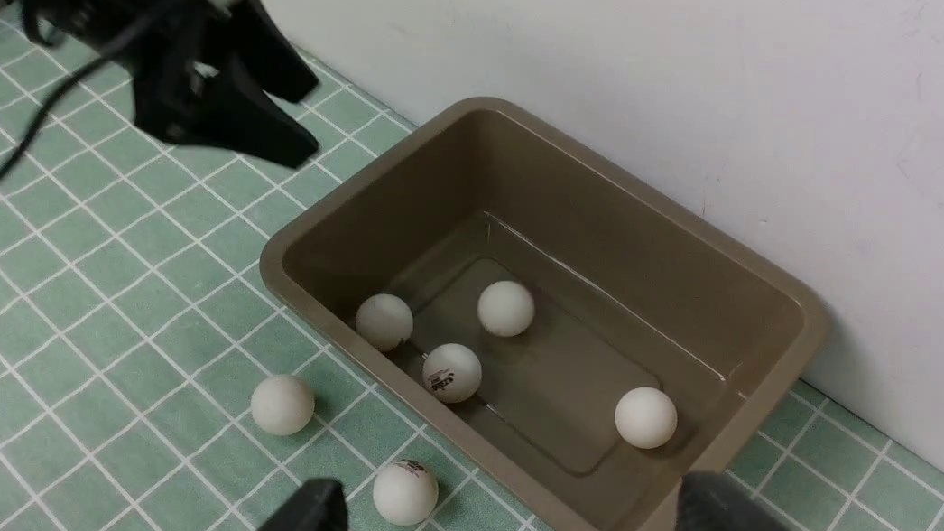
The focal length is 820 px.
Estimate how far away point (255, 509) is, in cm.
51.6
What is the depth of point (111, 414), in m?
0.549
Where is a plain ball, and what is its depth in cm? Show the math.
Position in the image: (647, 411)
Opposite edges: (615, 418), (677, 418)
Apparent span = 677 − 615 = 62 px
True span ≈ 3.9 cm
Depth = focal length × true span / apparent span = 820 × 3.9 / 62 = 51.6 cm
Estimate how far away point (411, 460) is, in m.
0.539
